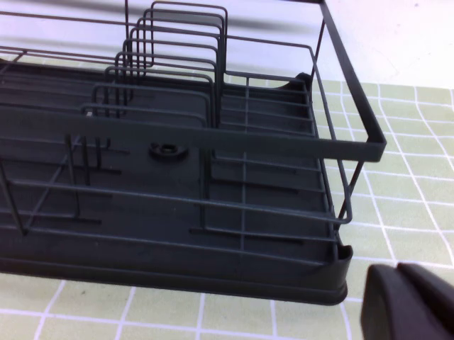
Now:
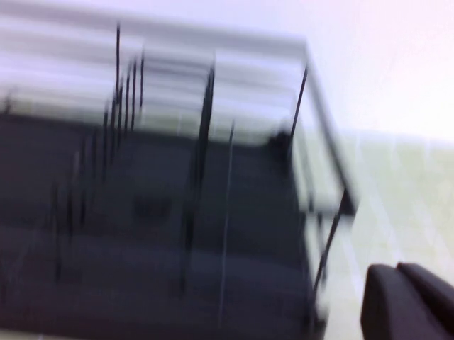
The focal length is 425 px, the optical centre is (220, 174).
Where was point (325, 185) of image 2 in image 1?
[348, 125]
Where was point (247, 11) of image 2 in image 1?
out of view
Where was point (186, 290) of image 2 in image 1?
[206, 229]
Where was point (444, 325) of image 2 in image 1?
on the gripper
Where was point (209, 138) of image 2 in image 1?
[224, 81]
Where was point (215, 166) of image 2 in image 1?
[231, 109]
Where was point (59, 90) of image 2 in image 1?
[69, 38]
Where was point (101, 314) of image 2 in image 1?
[122, 253]
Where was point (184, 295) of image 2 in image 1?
[204, 233]
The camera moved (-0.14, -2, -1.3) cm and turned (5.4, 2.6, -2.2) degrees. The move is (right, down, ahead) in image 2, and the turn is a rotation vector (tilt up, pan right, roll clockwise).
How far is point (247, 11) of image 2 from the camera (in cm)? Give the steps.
Same point in image 1: out of view, so can't triangulate
Depth ≈ 58.1 cm
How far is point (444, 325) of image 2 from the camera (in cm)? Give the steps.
Same point in image 1: it moves with the camera, so can't triangulate
Depth ≈ 8.6 cm
